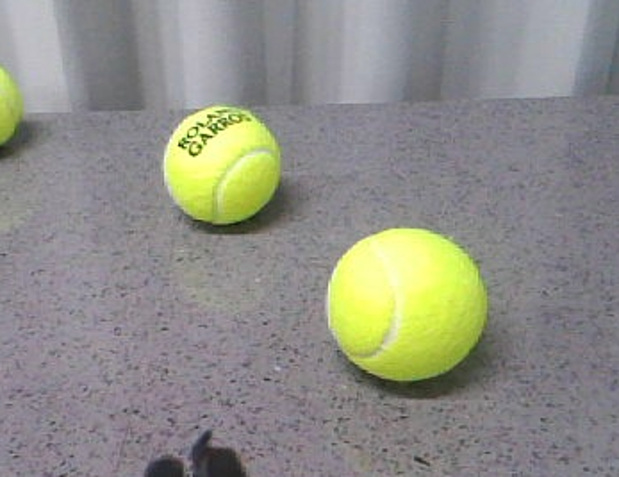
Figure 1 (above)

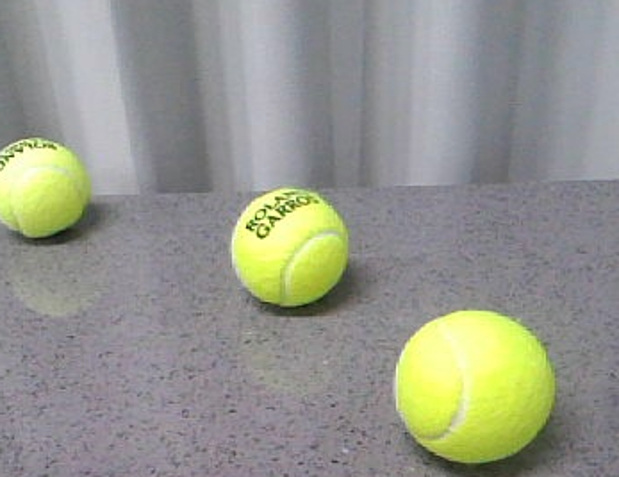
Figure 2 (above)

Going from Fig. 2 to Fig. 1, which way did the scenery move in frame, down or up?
Up.

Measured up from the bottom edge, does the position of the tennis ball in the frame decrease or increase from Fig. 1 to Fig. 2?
Decrease.

